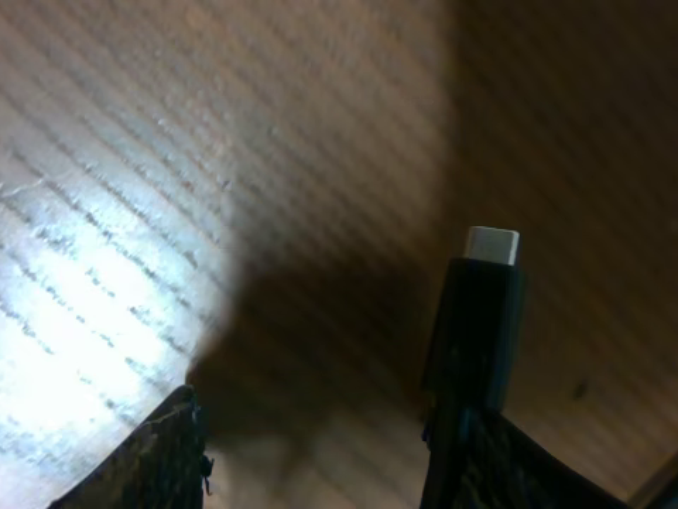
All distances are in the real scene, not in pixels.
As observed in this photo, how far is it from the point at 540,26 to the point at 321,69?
0.04 meters

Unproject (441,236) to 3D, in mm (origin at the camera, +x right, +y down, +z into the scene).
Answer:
(20, -4, 93)

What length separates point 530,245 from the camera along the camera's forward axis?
9.6 cm

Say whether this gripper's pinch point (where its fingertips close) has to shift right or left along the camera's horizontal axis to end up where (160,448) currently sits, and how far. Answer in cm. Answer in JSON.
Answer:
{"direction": "left", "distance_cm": 2.2}

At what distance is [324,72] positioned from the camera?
83mm

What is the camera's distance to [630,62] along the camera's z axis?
3.51 inches

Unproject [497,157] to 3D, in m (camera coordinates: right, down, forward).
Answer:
(0.031, -0.019, 0.091)

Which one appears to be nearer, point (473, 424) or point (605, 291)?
point (473, 424)

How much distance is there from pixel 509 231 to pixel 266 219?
4.8 centimetres

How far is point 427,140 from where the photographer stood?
0.290ft

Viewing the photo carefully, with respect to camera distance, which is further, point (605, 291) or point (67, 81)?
point (605, 291)

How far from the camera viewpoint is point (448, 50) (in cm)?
8.5

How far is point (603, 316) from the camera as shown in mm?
102

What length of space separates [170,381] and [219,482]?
27mm

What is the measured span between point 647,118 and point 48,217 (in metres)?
0.12

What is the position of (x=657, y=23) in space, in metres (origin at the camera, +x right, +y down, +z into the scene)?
(0.058, -0.043, 0.088)

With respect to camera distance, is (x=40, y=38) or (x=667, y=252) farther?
(x=667, y=252)

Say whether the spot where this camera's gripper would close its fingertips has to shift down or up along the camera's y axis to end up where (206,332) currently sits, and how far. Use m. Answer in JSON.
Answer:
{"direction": "up", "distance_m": 0.018}

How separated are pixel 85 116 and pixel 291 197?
0.04 m

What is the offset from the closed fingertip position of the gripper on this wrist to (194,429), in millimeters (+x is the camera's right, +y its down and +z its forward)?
(-23, 1, -3)

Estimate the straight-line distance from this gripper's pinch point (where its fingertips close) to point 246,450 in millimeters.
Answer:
17

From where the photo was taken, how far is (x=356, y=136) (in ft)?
0.28

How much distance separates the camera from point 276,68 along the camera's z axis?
8.2 cm

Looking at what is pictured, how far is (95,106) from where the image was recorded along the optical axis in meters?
0.08

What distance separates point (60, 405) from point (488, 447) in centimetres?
8.5
